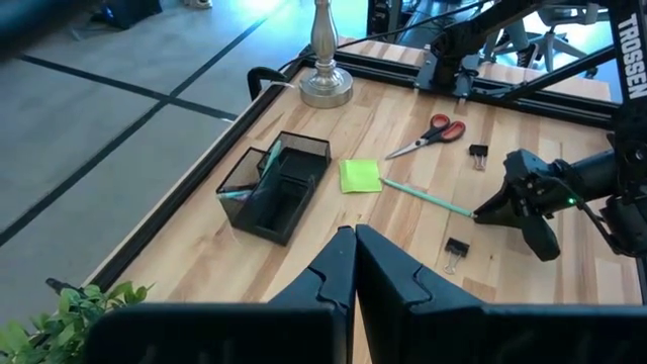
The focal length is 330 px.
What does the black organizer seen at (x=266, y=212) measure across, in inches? Somewhere near 5.3 inches.
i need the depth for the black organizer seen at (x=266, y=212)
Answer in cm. The black organizer seen at (x=266, y=212) sits about 55.6 centimeters away.
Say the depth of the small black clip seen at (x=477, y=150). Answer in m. That's 0.649 meters.
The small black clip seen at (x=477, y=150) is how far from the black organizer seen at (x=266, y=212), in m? Roughly 0.430 meters.
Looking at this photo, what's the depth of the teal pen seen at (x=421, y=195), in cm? Maybe 58.7 centimeters.
